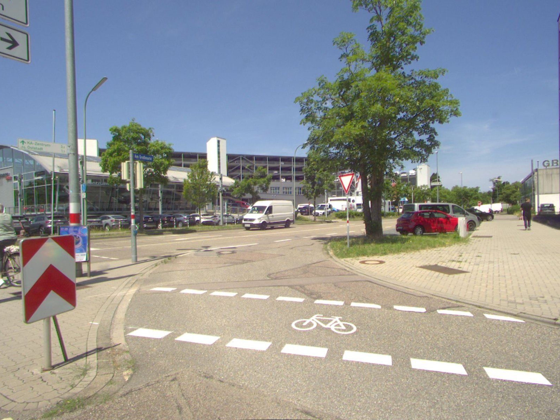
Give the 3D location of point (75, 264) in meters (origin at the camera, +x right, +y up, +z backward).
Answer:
(-2.08, -0.53, -3.47)

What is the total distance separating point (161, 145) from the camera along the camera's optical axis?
24.5 metres

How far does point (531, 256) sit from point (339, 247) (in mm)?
6190

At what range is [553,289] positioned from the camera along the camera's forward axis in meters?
6.70

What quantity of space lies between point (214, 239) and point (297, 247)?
6.51 meters

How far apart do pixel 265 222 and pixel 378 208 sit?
15421 mm

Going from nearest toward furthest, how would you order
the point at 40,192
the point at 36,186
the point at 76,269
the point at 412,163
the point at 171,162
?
1. the point at 76,269
2. the point at 412,163
3. the point at 171,162
4. the point at 36,186
5. the point at 40,192

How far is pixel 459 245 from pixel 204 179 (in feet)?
86.7

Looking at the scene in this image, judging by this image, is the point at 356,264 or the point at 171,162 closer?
the point at 356,264

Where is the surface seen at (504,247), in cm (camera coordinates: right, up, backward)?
(831, -136, -1278)

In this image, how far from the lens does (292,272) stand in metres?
9.18

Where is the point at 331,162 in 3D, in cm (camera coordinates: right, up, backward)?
(217, 191, -1461)

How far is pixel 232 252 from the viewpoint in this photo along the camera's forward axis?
13370mm

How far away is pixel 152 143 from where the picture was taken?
24556mm

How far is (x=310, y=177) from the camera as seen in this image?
44.4 m

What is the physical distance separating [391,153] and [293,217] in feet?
65.8

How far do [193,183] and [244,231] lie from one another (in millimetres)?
10869

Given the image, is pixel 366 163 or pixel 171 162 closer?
pixel 366 163

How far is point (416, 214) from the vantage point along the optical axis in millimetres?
19530

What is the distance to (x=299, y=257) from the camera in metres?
12.2

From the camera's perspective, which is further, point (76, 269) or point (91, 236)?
point (91, 236)

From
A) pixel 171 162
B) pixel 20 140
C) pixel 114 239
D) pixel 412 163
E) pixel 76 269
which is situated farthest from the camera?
pixel 171 162

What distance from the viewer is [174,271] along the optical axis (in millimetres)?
9248
